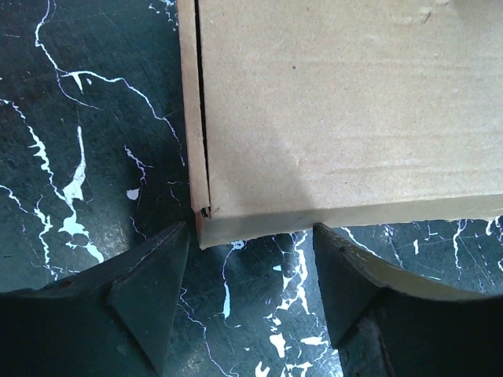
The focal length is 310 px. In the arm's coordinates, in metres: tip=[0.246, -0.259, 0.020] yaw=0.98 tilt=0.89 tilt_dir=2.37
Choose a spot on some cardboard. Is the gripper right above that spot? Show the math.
Cardboard: pixel (339, 111)
Spot straight below the gripper: (247, 230)
Gap right in the picture ≈ 0.024 m
Gap up in the picture ≈ 0.050 m
Picture right, in the arm's axes = (cos(yaw), sin(yaw)) = (cos(0.98), sin(0.98)) = (0.557, 0.830)
Picture up, in the arm's axes = (-sin(yaw), cos(yaw)) = (-0.830, 0.557)
Move = gap right · picture right + gap up · picture up = 0.024 · (0.557, 0.830) + 0.050 · (-0.830, 0.557) = (-0.028, 0.048) m
Goal = tip + move = (0.246, -0.259) + (-0.028, 0.048) = (0.218, -0.211) m
Length of the move = √((-0.028)² + 0.048²) = 0.056 m
Lined up (within 0.02 m)? 0.056 ≥ 0.02, so no
